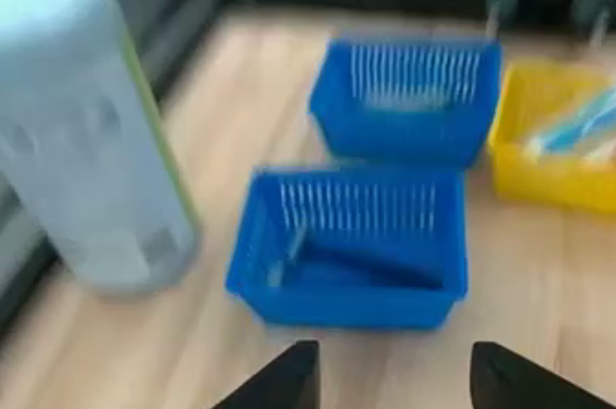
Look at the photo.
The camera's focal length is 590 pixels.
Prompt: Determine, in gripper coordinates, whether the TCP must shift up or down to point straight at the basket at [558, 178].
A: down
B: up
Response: A: down

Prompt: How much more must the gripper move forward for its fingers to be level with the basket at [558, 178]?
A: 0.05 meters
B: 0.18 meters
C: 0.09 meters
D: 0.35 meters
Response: D: 0.35 meters

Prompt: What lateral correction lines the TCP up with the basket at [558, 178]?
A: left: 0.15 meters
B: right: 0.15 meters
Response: B: right: 0.15 meters

